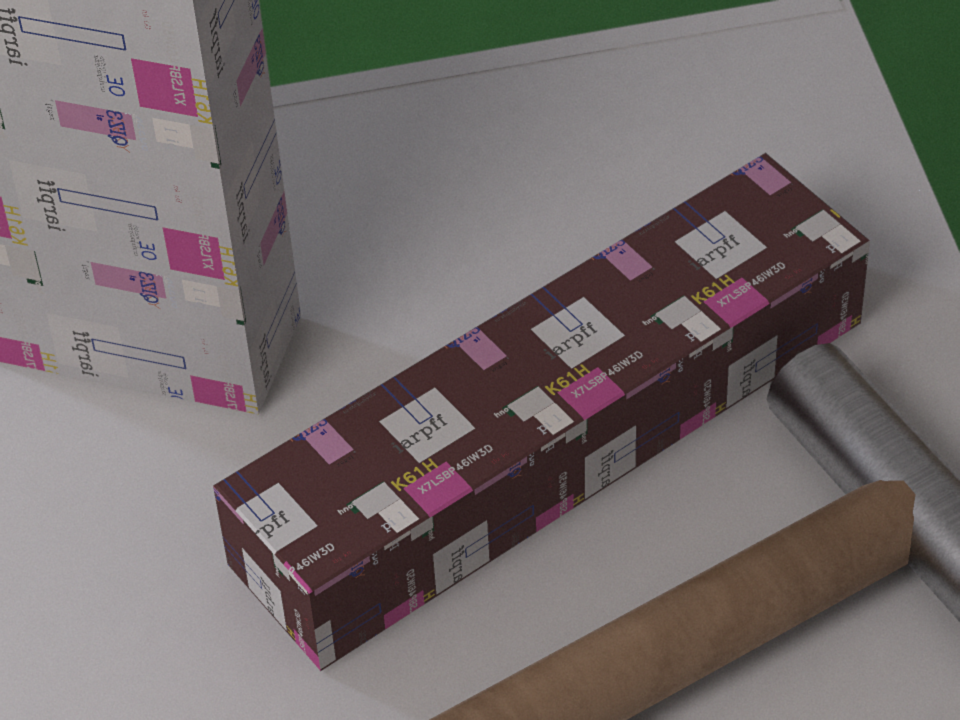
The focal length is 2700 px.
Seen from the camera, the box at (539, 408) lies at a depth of 0.75 m.
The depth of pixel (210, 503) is 0.78 m.
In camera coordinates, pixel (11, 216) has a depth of 0.76 m.
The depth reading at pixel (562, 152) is 0.87 m.
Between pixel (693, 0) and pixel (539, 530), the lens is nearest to pixel (539, 530).
